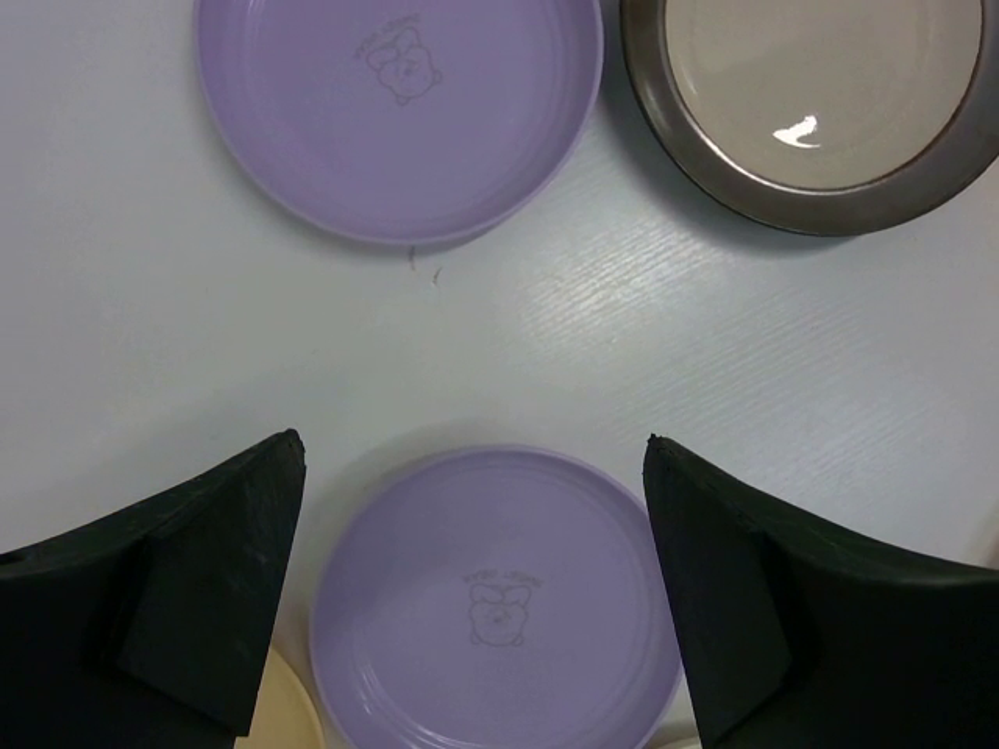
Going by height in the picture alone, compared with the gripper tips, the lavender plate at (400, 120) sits higher.
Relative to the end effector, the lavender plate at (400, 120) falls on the left.
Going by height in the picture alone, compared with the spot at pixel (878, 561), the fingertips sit higher.
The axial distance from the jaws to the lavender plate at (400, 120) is 22.7 cm.
